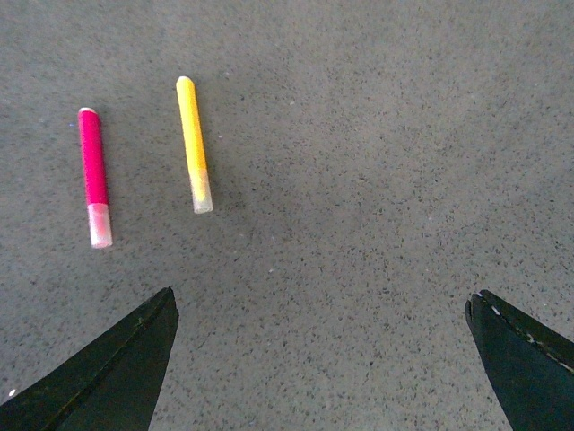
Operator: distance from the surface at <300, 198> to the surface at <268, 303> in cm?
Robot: 8.8 centimeters
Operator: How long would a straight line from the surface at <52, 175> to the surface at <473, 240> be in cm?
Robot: 36.4 centimeters
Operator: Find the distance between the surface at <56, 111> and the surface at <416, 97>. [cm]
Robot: 33.5 centimeters
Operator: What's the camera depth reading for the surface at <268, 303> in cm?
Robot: 27.5 centimeters
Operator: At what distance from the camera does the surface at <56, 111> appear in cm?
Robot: 33.8 centimeters
